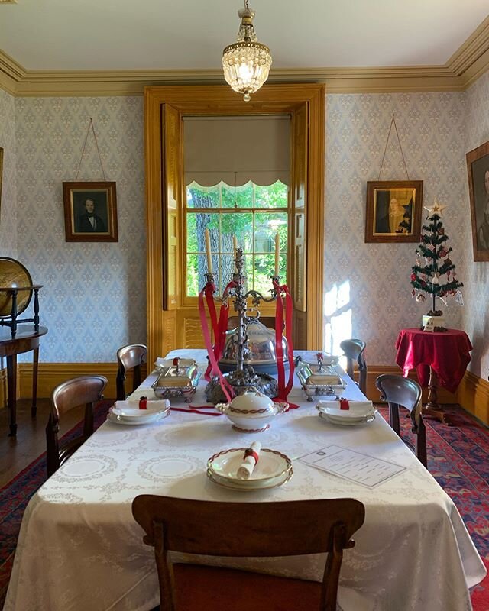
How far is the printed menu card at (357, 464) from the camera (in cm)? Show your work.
Endpoints: (296, 459), (405, 469)
Physical size ≈ 33.4 cm
Apparent size = sqrt((405 - 296)^2 + (469 - 459)^2) = 109 px
Focal length ≈ 460 px
Distance from the camera = focal length * physical size / apparent size = 460 * 33.4 / 109 = 141.0 cm
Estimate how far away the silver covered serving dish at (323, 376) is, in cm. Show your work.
Endpoints: (297, 376), (341, 376)
Physical size ≈ 20.5 cm
Apparent size = 341 - 297 = 44 px
Distance from the camera = focal length * physical size / apparent size = 460 * 20.5 / 44 = 214.3 cm
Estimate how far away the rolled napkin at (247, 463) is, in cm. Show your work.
Endpoints: (257, 442), (242, 479)
Physical size ≈ 11.4 cm
Apparent size = sqrt((257 - 242)^2 + (479 - 442)^2) = 40 px
Distance from the camera = focal length * physical size / apparent size = 460 * 11.4 / 40 = 131.1 cm
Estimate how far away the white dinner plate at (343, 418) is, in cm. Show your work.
Endpoints: (318, 416), (375, 418)
Physical size ≈ 21.7 cm
Apparent size = sqrt((375 - 318)^2 + (418 - 416)^2) = 57 px
Distance from the camera = focal length * physical size / apparent size = 460 * 21.7 / 57 = 175.1 cm
